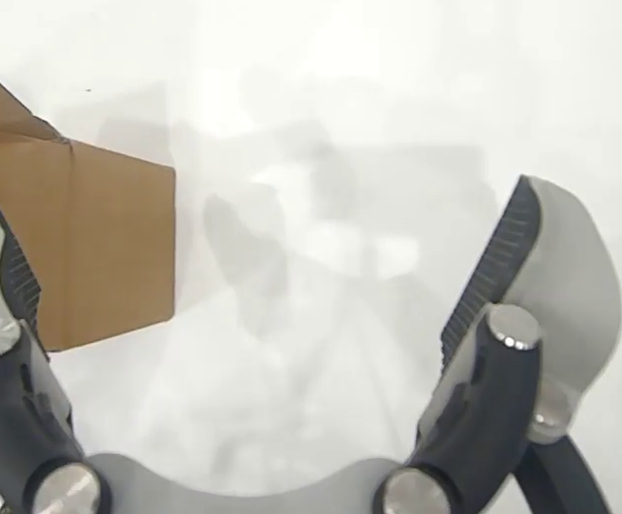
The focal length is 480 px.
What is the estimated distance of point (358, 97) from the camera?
219 mm

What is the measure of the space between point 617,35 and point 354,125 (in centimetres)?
10.7

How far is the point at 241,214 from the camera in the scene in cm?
23.6

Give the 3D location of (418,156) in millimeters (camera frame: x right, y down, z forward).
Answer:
(48, -44, 215)

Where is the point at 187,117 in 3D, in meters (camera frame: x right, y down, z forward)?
(-0.062, -0.074, 0.241)

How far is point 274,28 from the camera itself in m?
0.228

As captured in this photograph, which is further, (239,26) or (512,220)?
(239,26)

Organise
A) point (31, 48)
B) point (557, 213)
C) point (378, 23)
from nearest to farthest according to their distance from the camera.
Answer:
point (557, 213) < point (378, 23) < point (31, 48)

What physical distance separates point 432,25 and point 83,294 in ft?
0.622

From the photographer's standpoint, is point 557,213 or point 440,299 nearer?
point 557,213

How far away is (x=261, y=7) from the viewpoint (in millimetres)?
229

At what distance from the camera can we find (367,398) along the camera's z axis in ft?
0.740

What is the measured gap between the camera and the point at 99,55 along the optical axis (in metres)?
0.254

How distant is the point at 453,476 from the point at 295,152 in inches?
7.02

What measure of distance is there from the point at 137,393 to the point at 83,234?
110 millimetres

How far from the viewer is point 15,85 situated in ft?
0.889

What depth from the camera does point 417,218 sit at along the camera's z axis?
21.6 centimetres

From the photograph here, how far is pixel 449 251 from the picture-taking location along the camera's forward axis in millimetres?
214

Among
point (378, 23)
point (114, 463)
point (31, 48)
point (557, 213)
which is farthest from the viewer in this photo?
point (31, 48)

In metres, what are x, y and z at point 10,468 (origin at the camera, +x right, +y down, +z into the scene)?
(-0.041, 0.030, 0.065)

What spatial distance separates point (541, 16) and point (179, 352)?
0.225 m

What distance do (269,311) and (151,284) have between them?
58 millimetres

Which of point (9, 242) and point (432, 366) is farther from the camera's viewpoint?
point (432, 366)
